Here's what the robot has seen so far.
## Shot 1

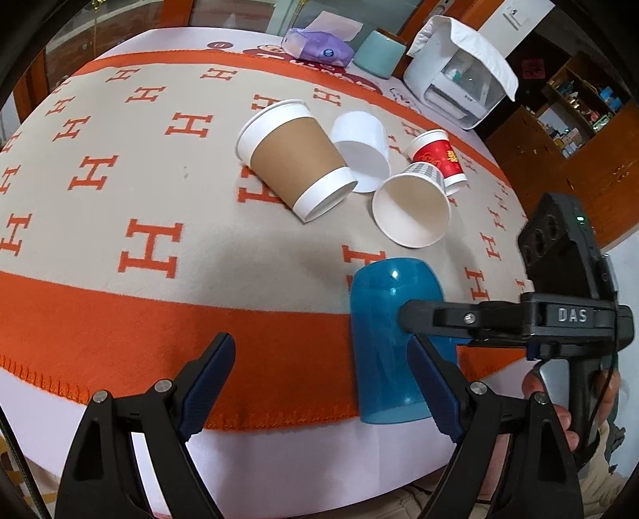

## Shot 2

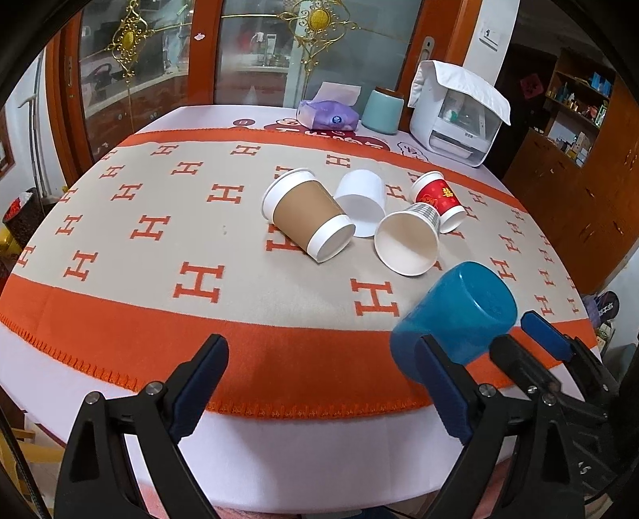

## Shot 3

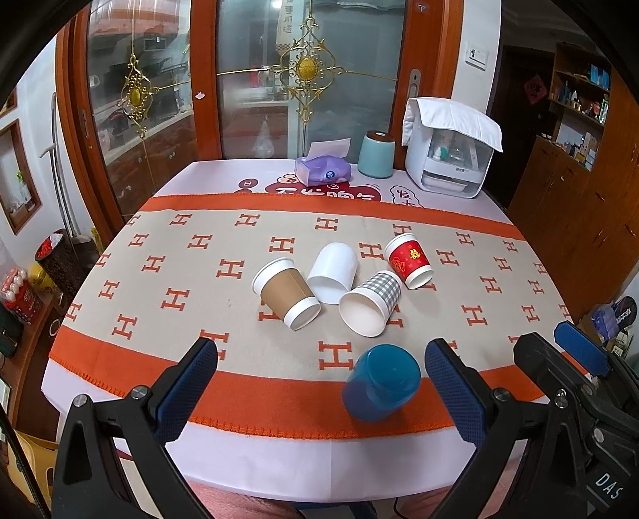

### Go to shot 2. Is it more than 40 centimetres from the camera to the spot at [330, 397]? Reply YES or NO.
NO

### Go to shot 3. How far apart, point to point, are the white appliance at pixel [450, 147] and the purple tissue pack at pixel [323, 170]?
38.9 centimetres

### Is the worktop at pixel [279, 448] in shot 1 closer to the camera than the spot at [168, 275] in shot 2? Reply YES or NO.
YES

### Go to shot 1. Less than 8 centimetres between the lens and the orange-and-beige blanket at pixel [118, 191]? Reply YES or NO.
NO

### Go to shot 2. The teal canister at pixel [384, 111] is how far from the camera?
59.1 centimetres

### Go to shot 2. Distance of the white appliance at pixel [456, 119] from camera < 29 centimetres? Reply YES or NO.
NO

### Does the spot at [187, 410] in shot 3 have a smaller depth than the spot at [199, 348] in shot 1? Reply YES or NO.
YES

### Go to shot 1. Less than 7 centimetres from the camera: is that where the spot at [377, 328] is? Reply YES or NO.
NO

